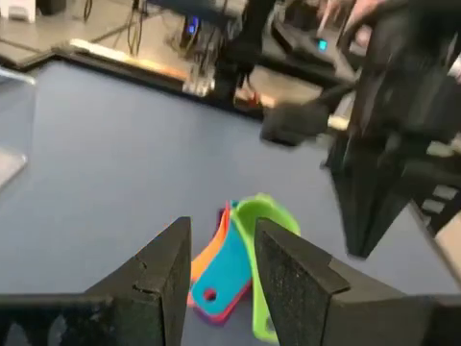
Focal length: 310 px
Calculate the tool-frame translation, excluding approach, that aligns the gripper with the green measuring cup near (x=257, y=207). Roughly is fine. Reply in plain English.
Aligning the claw with the green measuring cup near (x=257, y=207) in the gripper's frame takes 0.05 metres to the right and 0.08 metres down.
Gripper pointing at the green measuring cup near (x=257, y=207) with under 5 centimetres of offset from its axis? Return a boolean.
False
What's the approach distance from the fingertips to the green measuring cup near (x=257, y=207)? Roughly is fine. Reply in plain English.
The forward distance from the fingertips along the gripper's axis to the green measuring cup near (x=257, y=207) is 0.19 metres.
